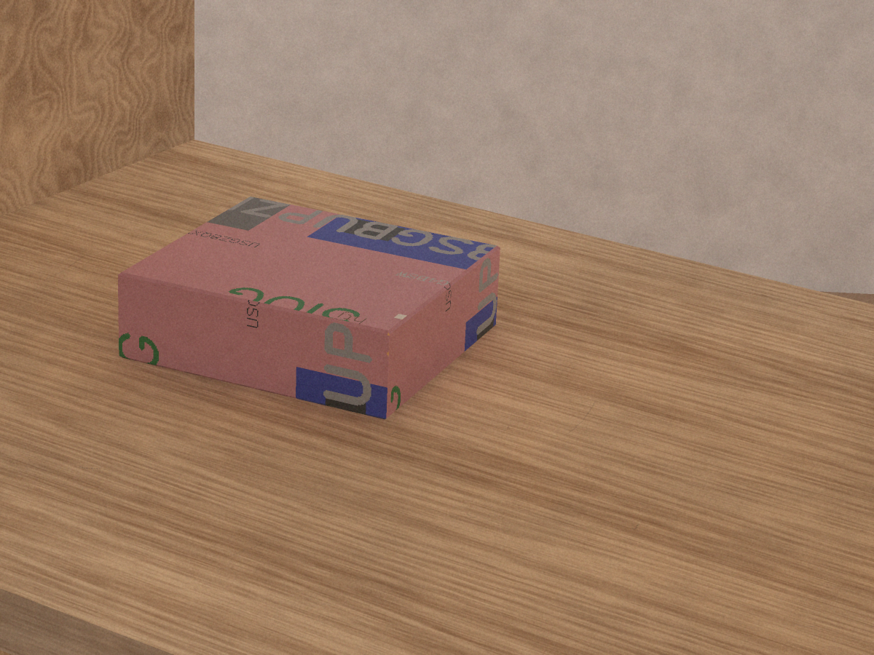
In this image, the depth of the point at (x=666, y=511) is roughly 0.566 m.
The box at (x=309, y=305) appears at a camera distance of 0.614 m.
Comparing the point at (x=623, y=529) and the point at (x=757, y=315), the smaller distance from the camera belongs to the point at (x=623, y=529).
